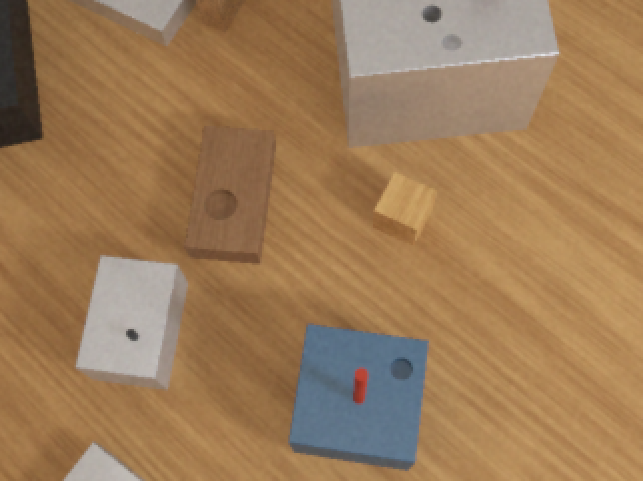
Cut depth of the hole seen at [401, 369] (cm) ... 0.6
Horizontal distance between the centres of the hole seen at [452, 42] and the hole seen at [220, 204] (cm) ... 13.8
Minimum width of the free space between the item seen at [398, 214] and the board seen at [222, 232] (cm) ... 6.2
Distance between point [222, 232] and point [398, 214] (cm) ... 9.7
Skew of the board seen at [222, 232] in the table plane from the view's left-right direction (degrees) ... 84
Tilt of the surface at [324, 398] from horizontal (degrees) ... 0
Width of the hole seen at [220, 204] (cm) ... 1.9
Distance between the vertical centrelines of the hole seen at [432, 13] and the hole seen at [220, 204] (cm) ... 13.9
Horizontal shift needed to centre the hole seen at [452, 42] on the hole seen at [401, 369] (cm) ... 16.3
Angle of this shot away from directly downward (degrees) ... 21
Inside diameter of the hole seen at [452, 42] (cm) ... 1.0
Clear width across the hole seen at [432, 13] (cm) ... 1.0
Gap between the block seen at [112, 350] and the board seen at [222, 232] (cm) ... 1.5
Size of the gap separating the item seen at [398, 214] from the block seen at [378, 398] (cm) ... 6.5
